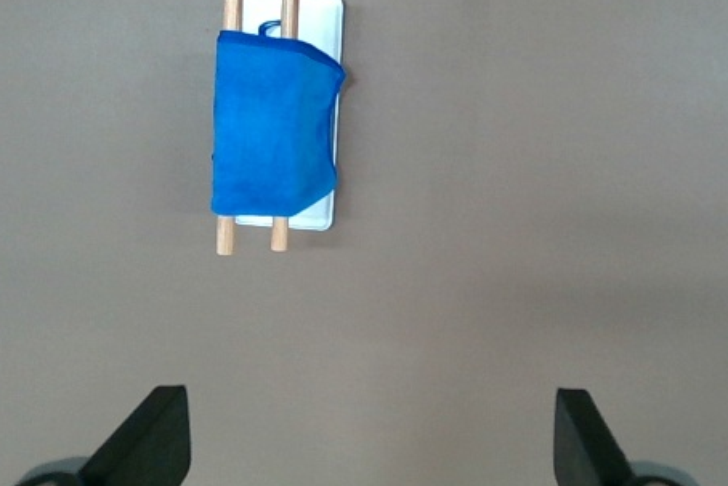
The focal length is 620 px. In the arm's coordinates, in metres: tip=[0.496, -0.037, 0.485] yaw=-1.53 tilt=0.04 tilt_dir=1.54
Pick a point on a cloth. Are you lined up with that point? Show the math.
Cloth: pixel (279, 84)
Where the gripper would land: (421, 210)
Gap right in the image ≈ -0.114 m
Gap up in the image ≈ 0.124 m
Image right, in the arm's axes = (cos(yaw), sin(yaw)) = (cos(-1.53), sin(-1.53)) = (0.041, -0.999)
Image up, in the arm's axes = (-sin(yaw), cos(yaw)) = (0.999, 0.041)
Move = gap right * image right + gap up * image up = -0.114 * (0.041, -0.999) + 0.124 * (0.999, 0.041) = (0.119, 0.119) m
New position = tip + move = (0.496, -0.037) + (0.119, 0.119) = (0.615, 0.082) m
Distance to move = sqrt(0.119^2 + 0.119^2) = 0.168 m
Lined up (within 0.02 m)? 0.168 >= 0.02, so no
